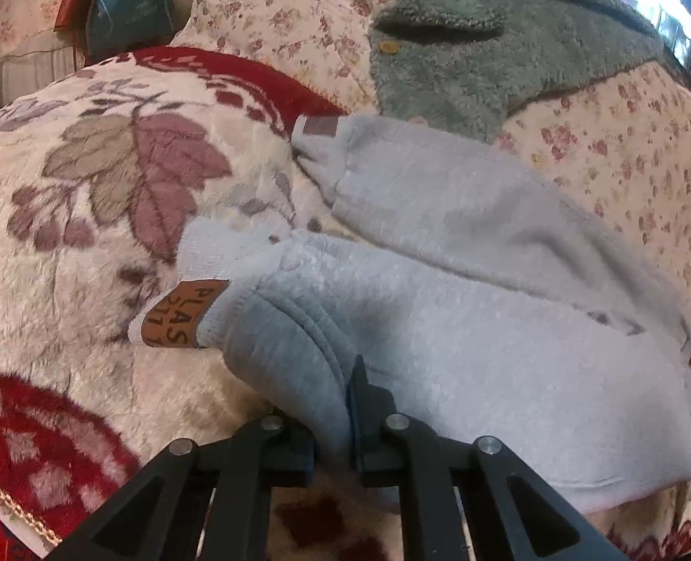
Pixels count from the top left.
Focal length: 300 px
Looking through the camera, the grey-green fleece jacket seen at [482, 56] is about 274 millimetres away.
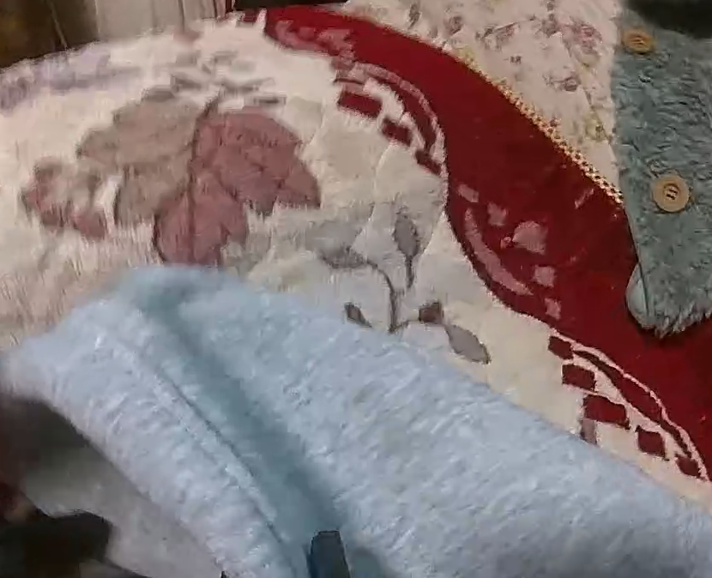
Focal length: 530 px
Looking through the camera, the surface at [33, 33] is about 961 millimetres away.
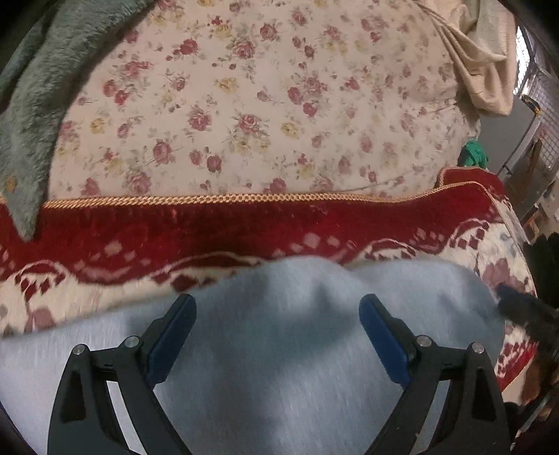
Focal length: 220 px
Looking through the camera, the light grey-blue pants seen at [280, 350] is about 146 millimetres away.
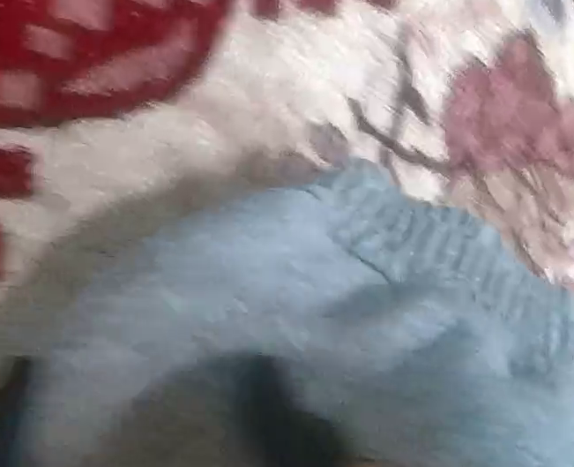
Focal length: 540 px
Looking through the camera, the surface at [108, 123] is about 188 millimetres away.
